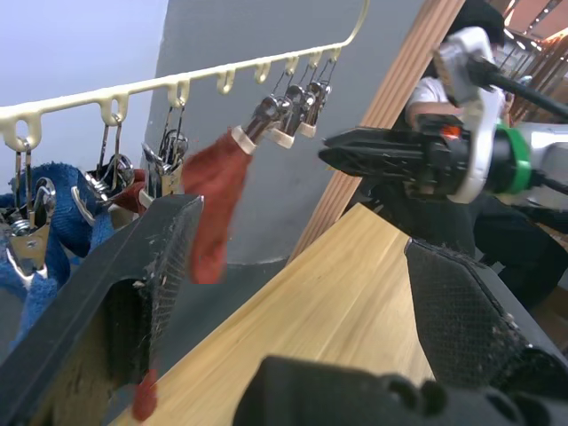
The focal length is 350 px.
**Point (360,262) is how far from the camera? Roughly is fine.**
52 centimetres, roughly.

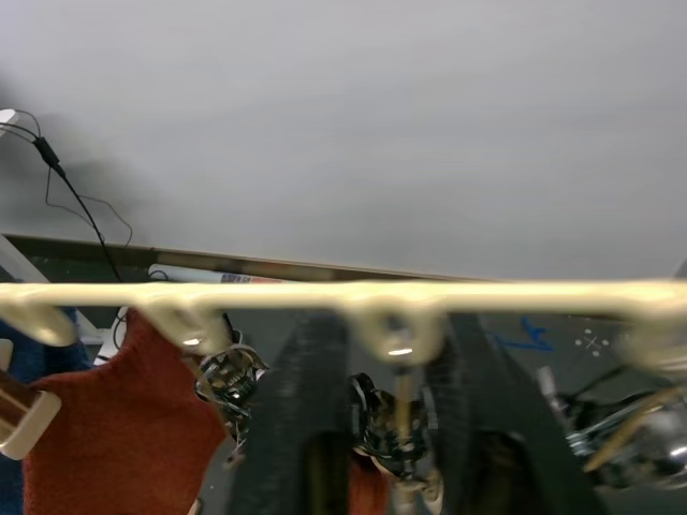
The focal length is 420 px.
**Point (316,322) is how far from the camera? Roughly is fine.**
8 centimetres, roughly.

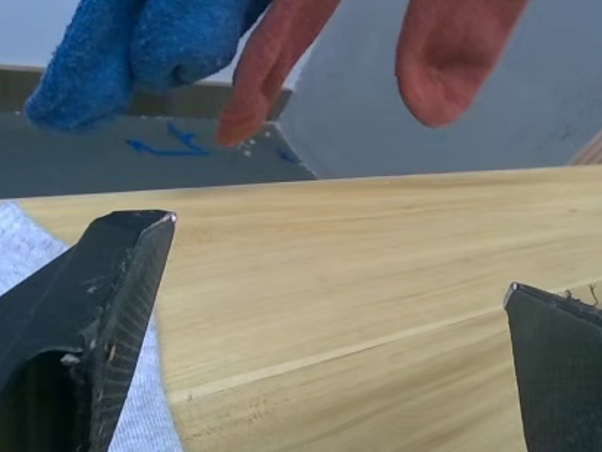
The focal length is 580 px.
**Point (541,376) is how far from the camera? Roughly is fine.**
9 centimetres, roughly.

